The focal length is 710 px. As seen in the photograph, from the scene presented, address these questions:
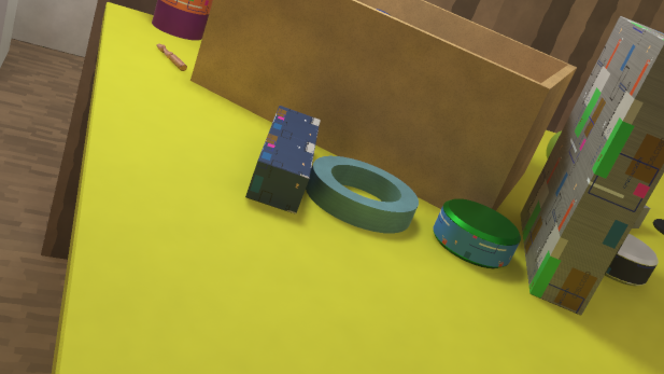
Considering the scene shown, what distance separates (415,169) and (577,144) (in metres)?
0.175

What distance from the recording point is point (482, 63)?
0.736m

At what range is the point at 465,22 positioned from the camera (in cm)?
101.8

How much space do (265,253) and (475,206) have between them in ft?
0.862

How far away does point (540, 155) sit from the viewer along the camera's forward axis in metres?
1.177

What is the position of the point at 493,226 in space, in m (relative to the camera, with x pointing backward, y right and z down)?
(-0.698, 0.160, 0.040)

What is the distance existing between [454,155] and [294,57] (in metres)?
0.218

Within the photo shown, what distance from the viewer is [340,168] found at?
0.740 m

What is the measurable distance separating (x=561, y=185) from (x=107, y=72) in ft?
1.684

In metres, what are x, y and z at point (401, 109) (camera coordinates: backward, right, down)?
(-0.784, 0.078, -0.086)

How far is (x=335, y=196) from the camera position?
0.671 metres

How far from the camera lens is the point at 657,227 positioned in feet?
3.352

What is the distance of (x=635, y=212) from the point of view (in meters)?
0.625

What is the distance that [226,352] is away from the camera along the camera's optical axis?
44.2cm
